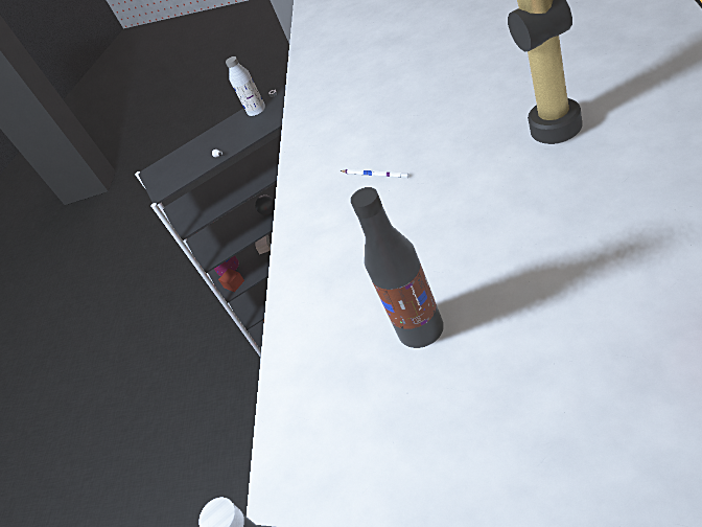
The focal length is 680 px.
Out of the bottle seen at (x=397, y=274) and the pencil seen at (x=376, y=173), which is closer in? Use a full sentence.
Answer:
Between the bottle seen at (x=397, y=274) and the pencil seen at (x=376, y=173), the lens is nearest to the bottle.
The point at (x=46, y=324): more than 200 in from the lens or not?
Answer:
no
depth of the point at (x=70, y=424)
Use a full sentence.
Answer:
The point at (x=70, y=424) sits 86.5 in from the camera.
